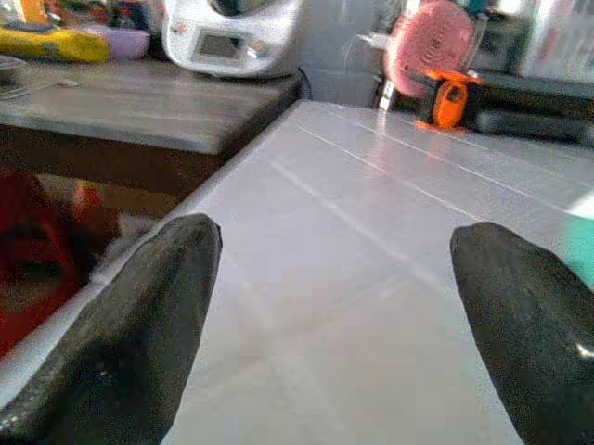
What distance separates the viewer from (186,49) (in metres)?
0.781

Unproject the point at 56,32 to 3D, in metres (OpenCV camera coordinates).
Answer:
(-0.493, -0.380, 0.773)

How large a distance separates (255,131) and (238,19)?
383 millimetres

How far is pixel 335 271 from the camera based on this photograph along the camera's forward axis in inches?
8.93

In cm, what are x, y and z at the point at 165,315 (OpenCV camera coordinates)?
(-2.3, 1.8, 6.7)

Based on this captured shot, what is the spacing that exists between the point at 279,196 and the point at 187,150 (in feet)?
0.596

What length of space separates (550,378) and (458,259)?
39 mm

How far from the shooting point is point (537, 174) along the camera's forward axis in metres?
0.446

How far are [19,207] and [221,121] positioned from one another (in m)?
0.685

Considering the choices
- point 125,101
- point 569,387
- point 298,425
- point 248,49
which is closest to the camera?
point 569,387

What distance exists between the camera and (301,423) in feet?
0.455

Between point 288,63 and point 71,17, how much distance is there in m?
0.569

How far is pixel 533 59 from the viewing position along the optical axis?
63.2 cm

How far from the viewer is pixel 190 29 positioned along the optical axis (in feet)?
2.596

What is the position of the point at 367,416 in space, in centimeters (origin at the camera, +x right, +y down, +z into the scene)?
(2.8, 7.7, 14.3)

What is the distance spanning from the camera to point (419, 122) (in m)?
0.620

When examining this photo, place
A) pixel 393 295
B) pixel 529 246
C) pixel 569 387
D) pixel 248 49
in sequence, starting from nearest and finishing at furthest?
1. pixel 569 387
2. pixel 529 246
3. pixel 393 295
4. pixel 248 49

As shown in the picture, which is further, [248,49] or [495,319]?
[248,49]

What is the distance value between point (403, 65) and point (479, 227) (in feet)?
1.946

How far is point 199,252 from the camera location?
0.280 ft

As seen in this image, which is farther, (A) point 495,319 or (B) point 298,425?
(B) point 298,425

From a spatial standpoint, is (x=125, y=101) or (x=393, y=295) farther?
(x=125, y=101)

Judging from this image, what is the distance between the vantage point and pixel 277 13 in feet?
2.550
